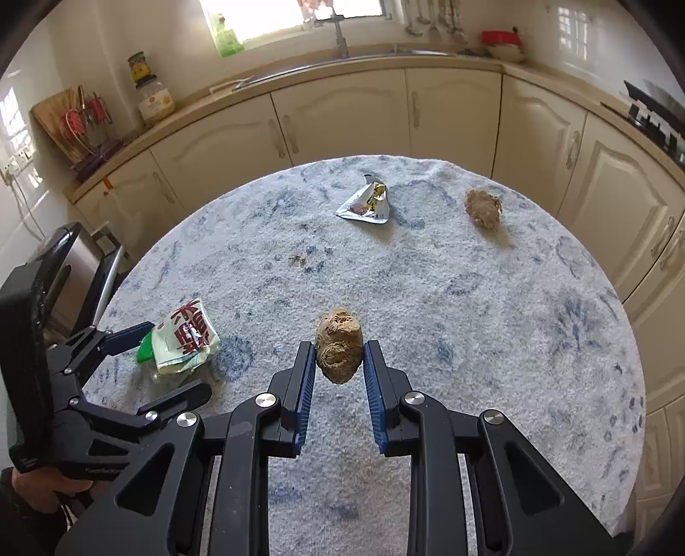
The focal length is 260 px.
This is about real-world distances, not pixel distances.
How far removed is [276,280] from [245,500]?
0.175 metres

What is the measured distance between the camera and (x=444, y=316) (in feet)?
0.527

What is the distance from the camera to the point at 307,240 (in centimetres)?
22.8

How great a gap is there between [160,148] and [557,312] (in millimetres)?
936

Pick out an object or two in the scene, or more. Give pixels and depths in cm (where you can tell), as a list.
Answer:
- metal bin [77,261]
- brown crumpled paper ball [338,344]: 11.3 cm
- snack bag [184,342]: 12.9 cm

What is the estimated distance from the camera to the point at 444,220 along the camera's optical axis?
214 millimetres

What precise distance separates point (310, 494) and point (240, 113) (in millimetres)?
816

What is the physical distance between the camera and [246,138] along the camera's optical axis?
0.672 meters

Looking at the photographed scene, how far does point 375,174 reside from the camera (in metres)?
0.276

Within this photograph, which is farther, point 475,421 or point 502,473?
point 475,421

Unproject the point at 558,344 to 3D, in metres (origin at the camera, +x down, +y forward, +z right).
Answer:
(0.042, 0.127, 0.149)

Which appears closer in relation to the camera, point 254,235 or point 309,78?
point 254,235

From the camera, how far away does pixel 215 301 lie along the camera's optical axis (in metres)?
0.205

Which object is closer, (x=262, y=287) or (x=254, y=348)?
(x=254, y=348)

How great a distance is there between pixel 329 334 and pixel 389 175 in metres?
0.219

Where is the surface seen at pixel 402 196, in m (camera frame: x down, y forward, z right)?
(-0.082, 0.242, 0.064)

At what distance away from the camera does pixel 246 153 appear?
0.709m

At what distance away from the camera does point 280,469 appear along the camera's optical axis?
12.0 centimetres
